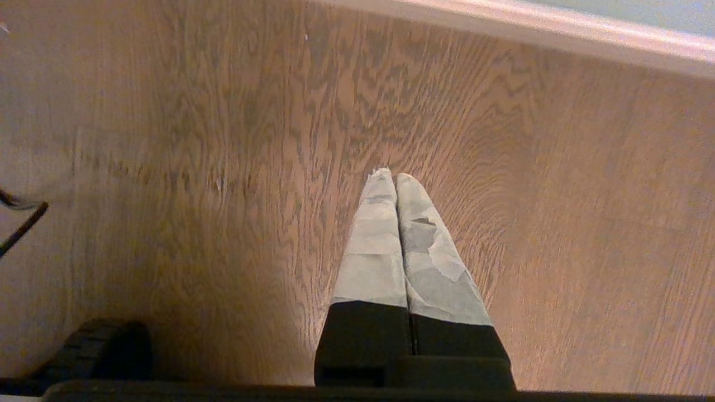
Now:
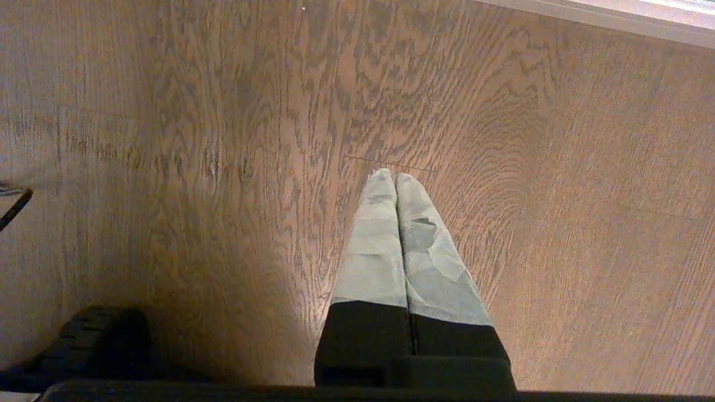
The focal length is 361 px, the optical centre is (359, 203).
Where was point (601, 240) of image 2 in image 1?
[590, 252]
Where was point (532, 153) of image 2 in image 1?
[520, 168]
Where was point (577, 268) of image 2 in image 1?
[568, 279]
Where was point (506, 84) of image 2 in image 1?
[494, 105]
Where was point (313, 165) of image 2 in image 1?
[313, 181]
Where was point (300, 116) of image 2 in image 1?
[302, 134]
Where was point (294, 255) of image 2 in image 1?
[295, 268]
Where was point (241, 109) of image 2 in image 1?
[247, 128]
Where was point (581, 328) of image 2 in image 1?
[575, 339]
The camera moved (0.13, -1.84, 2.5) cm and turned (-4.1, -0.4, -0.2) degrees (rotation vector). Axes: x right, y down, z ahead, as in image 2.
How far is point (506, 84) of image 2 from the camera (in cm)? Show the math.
Match in image 1: (494, 105)
Lens distortion: small
With the camera's turn undone = (494, 105) rotated by (4.1, 0.4, 0.2) degrees = (500, 77)
Shift in y = 77 - 84 = -7 px, too small to triangulate
Estimated depth ≈ 46.1 cm
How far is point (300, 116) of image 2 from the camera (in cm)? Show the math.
Match in image 1: (302, 134)
Lens distortion: small
With the camera's turn undone = (302, 134) rotated by (4.1, 0.4, 0.2) degrees = (304, 107)
Shift in y = 107 - 116 = -9 px, too small to triangulate
Estimated depth ≈ 47.4 cm
